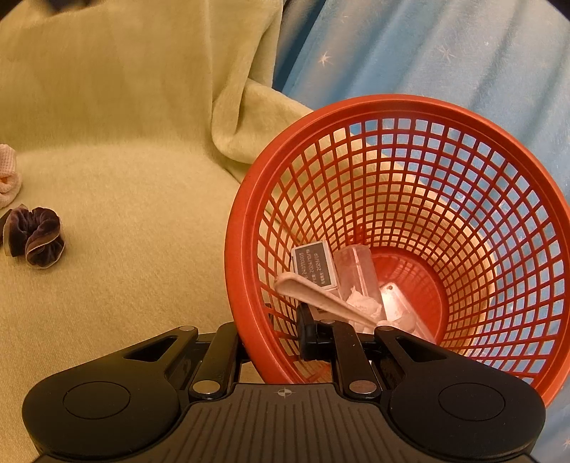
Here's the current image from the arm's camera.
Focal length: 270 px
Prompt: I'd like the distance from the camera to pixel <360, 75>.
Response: 42.7 centimeters or so.

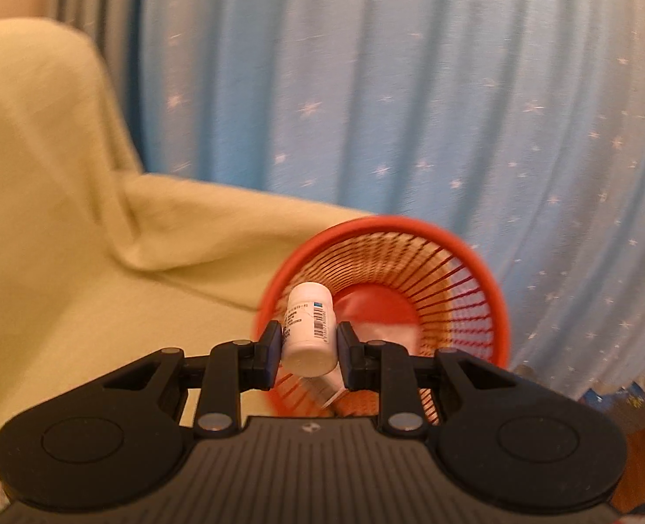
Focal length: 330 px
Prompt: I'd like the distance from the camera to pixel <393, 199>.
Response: 57.8 centimeters or so.

